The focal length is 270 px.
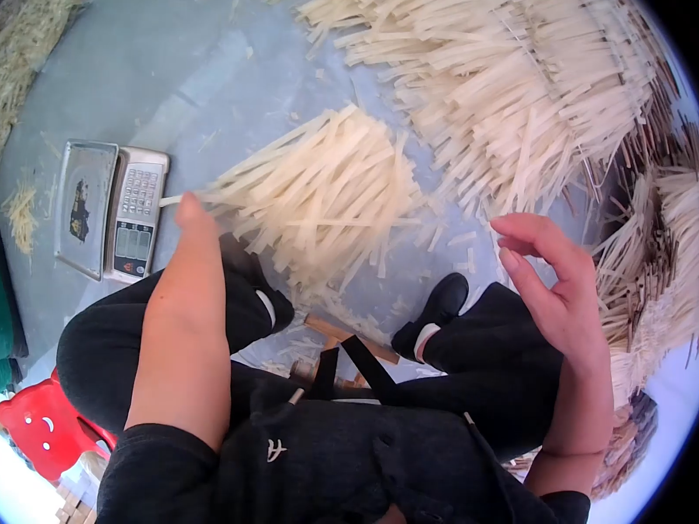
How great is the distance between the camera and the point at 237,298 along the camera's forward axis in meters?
0.44

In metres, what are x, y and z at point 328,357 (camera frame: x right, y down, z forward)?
(-0.029, 0.148, 0.396)

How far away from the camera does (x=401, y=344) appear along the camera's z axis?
0.62 m

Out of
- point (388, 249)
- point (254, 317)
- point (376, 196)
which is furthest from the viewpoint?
point (388, 249)

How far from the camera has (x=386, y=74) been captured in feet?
1.71

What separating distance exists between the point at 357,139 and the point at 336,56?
0.798ft

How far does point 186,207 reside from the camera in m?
0.40

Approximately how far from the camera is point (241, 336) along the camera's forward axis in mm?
430

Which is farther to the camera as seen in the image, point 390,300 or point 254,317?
point 390,300

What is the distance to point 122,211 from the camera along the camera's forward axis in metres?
0.44

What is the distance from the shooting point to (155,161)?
1.512 ft

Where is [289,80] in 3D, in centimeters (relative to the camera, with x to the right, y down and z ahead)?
(-12.4, -41.5, 49.7)

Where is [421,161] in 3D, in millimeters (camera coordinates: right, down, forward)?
(174, -234, 589)

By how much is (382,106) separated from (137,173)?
1.929ft

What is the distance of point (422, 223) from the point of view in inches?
23.89

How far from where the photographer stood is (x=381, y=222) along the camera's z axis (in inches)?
21.85

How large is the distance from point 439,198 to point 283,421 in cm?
56.5

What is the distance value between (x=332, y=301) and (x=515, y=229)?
48.3 centimetres

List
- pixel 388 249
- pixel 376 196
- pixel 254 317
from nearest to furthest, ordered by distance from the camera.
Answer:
pixel 254 317 → pixel 376 196 → pixel 388 249

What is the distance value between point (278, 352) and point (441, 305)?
42.4 cm

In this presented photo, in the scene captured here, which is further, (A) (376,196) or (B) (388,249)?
(B) (388,249)

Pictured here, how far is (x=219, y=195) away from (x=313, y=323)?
355mm
